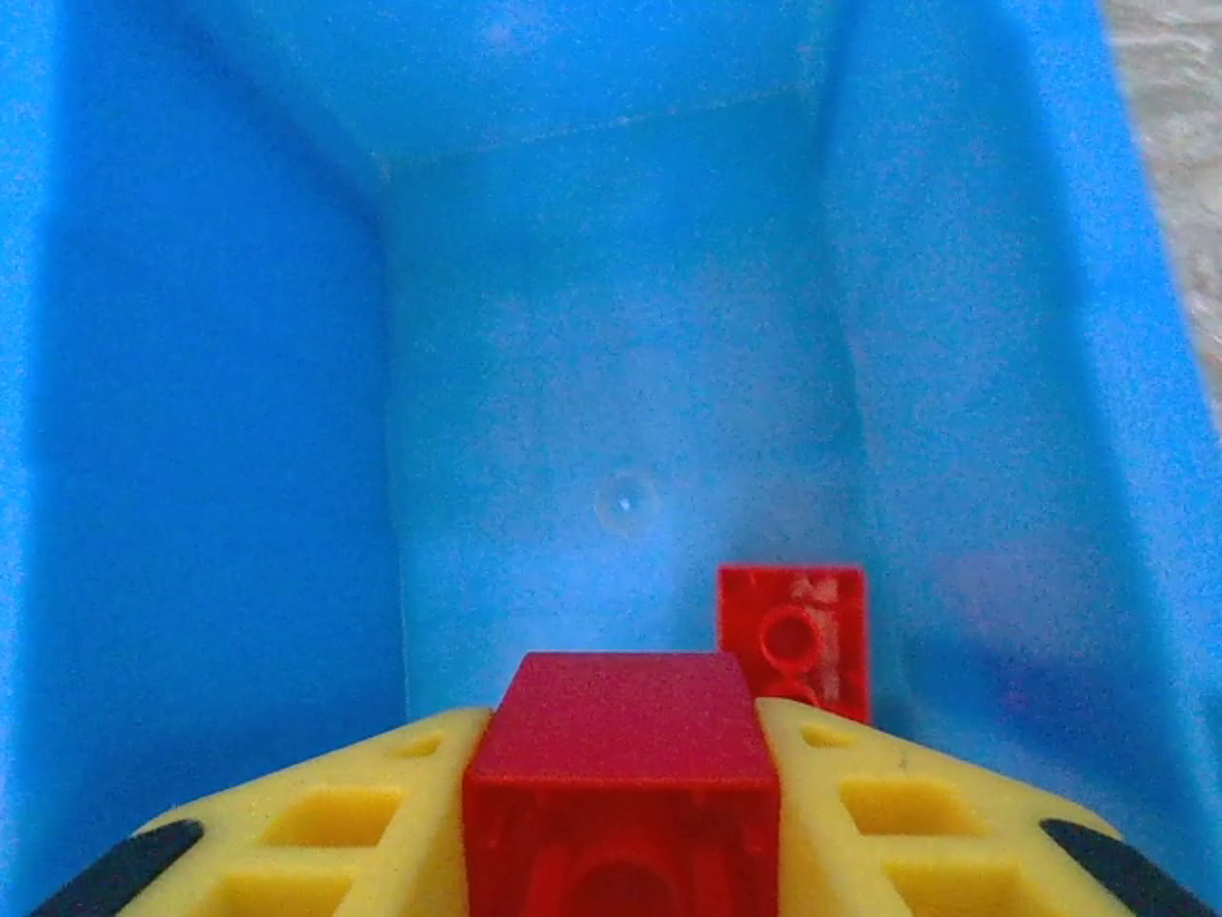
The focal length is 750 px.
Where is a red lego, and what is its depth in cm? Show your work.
Position in the image: (621, 788)
Edges: (464, 785), (778, 785)
Span in pixels = 778 - 464 = 314 px
Real span ≈ 3.0 cm
Distance from the camera = focal length × real span / span in pixels = 750 × 3.0 / 314 = 7.2 cm
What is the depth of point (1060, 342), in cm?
8.7
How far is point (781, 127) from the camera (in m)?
0.204
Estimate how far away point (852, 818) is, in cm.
6.4
